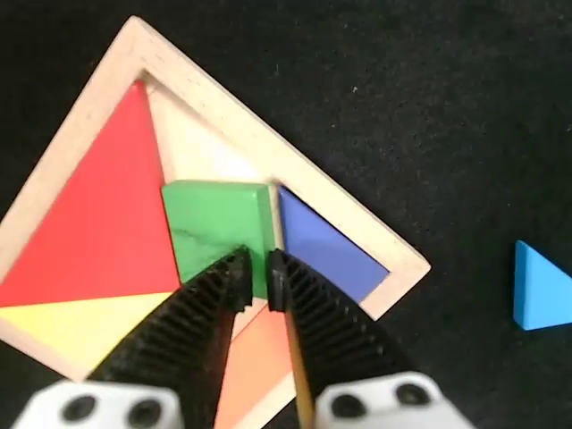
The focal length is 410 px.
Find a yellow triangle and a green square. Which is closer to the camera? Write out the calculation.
Yellow triangle: pixel (82, 330), depth ~ 15.1 cm
Green square: pixel (213, 216), depth ~ 12.7 cm
Depths: 12.7 < 15.1
Closer to the camera: green square
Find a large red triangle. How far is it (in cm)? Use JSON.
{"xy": [100, 245], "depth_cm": 13.7}
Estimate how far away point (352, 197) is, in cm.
13.6
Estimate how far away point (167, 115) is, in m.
0.126
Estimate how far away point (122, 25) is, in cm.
12.2
